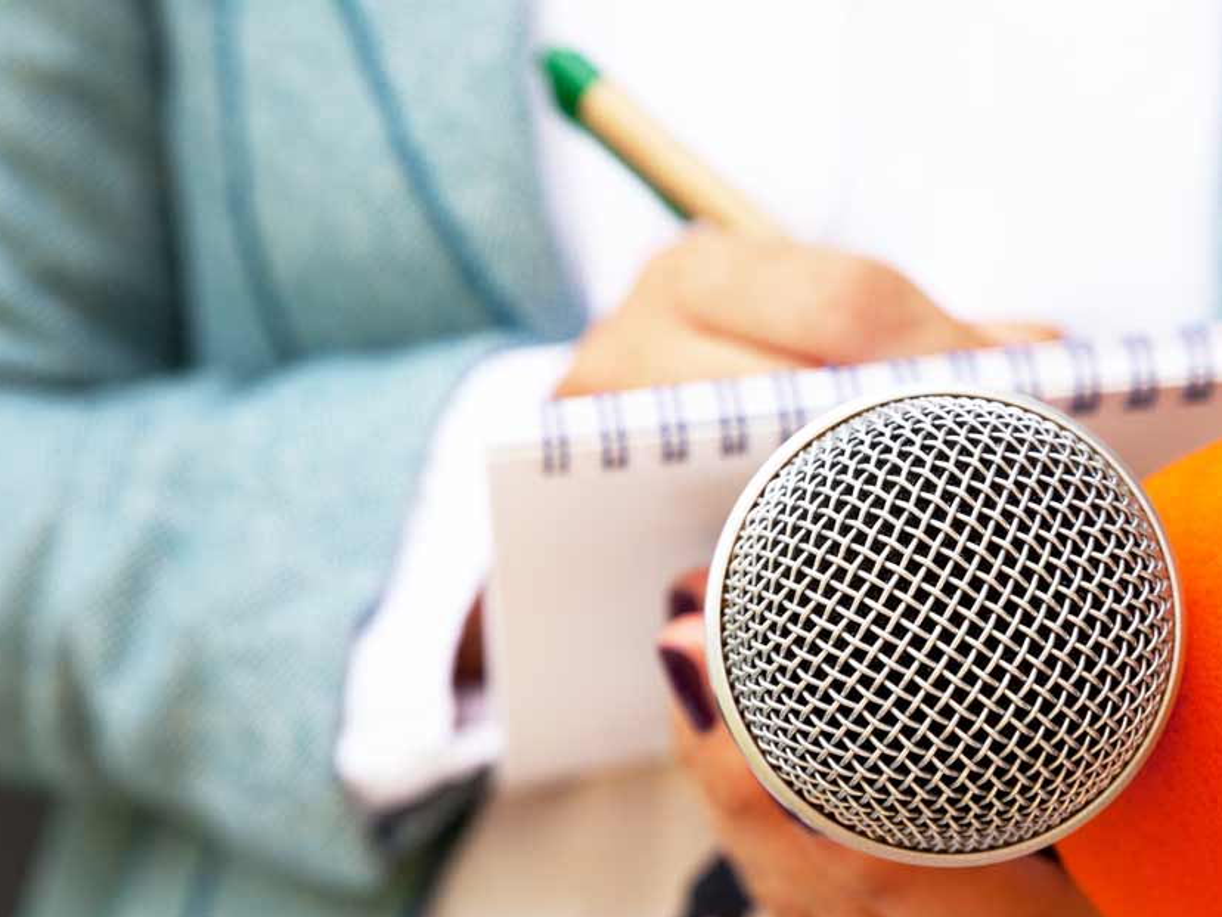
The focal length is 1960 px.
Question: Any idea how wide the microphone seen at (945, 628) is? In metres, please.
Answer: 0.054 metres

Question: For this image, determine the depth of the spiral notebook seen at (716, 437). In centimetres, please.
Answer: 27.1 centimetres

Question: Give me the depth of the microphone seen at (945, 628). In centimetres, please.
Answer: 22.3 centimetres

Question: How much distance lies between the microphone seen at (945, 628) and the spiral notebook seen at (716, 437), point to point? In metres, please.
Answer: 0.060 metres

